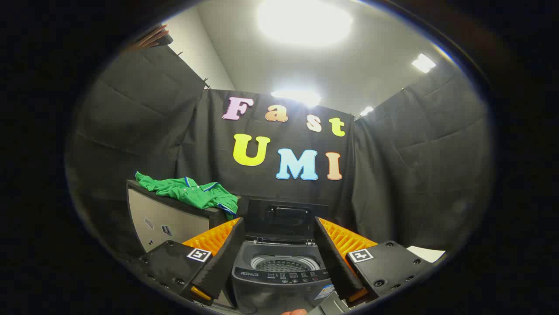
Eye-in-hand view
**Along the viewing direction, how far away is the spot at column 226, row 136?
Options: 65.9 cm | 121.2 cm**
121.2 cm

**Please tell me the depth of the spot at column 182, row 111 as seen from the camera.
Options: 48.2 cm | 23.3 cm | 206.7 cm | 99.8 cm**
99.8 cm

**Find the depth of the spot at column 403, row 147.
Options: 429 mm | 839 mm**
839 mm

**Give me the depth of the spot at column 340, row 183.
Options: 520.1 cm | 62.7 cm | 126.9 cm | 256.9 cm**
126.9 cm

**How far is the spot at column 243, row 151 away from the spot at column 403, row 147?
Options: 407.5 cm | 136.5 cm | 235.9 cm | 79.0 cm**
136.5 cm

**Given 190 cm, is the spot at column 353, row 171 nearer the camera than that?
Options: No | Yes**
Yes

